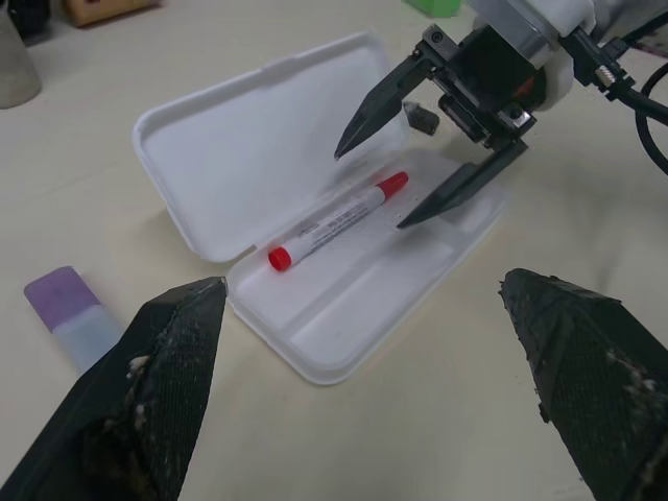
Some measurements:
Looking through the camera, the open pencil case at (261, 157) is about 25 centimeters away.
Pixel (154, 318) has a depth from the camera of 7 centimeters.
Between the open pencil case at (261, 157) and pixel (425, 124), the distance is 18 centimeters.
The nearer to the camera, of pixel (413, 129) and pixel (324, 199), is pixel (324, 199).
